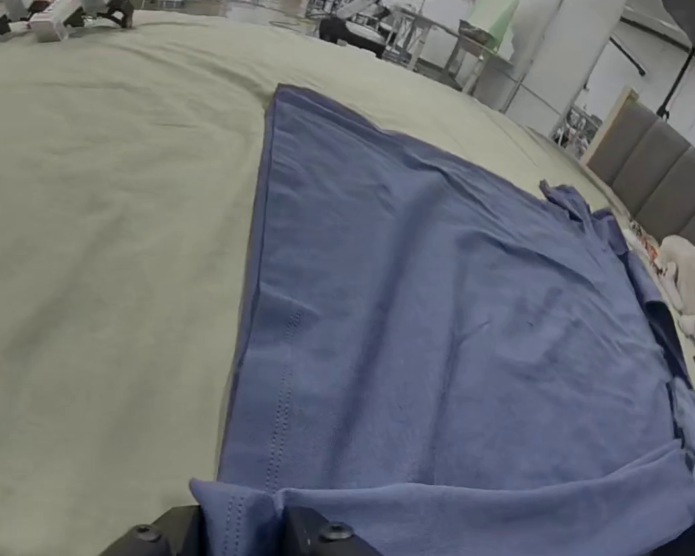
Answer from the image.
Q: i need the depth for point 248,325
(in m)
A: Approx. 0.161m.
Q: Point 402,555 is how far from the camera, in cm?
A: Approx. 11.5cm.
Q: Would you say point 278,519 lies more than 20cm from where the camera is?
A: No.
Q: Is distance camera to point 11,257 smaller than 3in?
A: No.
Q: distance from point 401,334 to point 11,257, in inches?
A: Approx. 8.2in.
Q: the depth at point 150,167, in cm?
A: Approx. 22.3cm.
